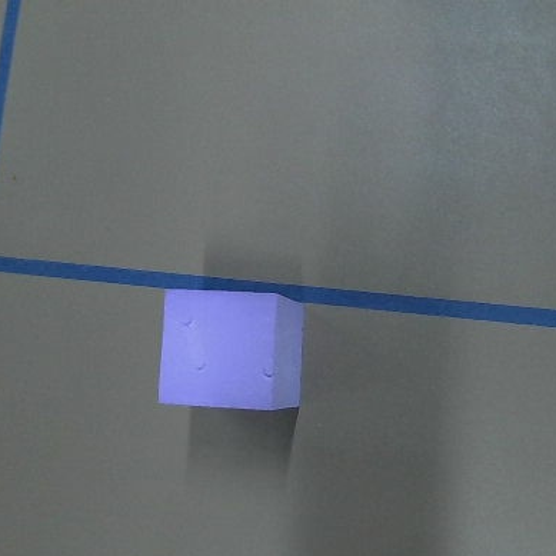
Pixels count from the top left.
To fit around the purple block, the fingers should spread 0.079 m.
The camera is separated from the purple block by 0.341 m.
